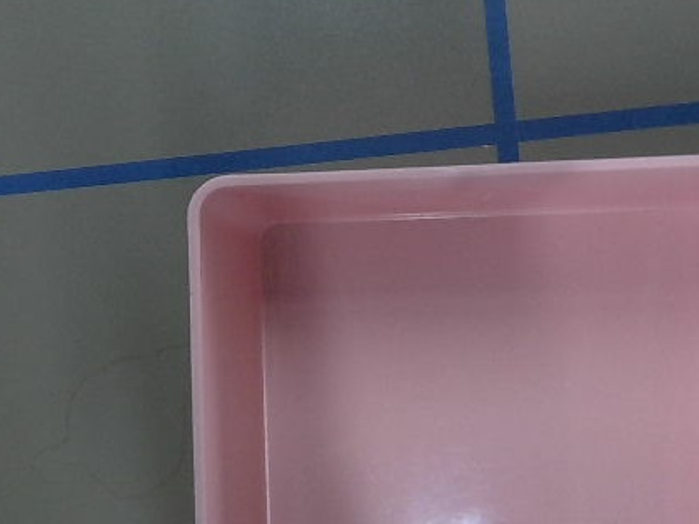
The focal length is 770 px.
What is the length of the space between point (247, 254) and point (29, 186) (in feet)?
0.419

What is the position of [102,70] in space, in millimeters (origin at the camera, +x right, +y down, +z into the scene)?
(-127, -98, 389)

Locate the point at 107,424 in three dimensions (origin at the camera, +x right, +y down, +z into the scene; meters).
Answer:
(-0.123, 0.083, 0.387)

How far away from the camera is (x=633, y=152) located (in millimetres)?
380

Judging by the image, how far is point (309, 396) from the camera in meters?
0.381

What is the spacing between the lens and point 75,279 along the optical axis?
38.8 cm

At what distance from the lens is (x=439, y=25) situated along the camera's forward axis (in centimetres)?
38.3

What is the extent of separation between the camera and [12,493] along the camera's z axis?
389 millimetres

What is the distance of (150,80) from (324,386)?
178 mm

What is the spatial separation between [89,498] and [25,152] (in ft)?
0.592

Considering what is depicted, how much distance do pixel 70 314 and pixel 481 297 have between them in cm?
20.7

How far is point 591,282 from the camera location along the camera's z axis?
37.7 cm

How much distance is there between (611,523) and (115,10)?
352 millimetres

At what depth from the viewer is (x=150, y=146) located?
1.271 feet

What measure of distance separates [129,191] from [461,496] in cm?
22.4

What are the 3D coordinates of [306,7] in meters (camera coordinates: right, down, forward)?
(-0.022, -0.128, 0.385)

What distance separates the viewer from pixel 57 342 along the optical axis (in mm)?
388

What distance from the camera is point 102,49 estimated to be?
389 millimetres
